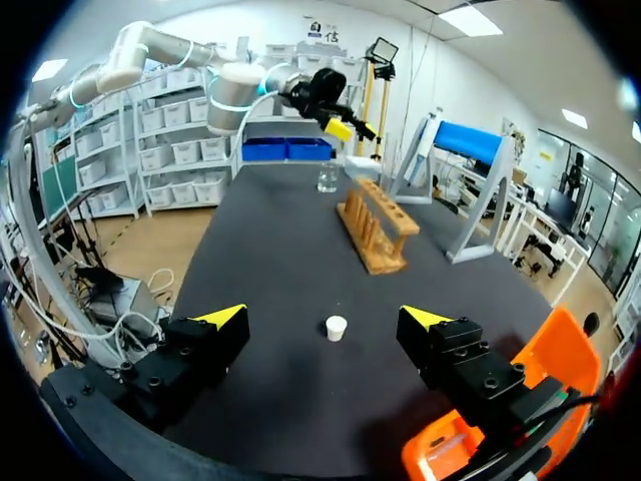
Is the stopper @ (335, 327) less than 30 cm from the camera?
yep
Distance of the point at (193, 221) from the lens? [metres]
Depth: 1.826 m.
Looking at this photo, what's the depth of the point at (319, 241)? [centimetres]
39.6 cm.
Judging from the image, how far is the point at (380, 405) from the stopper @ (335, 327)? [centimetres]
~10.0 cm
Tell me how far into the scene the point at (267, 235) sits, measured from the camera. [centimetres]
That's 39.4 cm.
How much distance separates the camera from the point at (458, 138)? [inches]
That's 14.7 in.
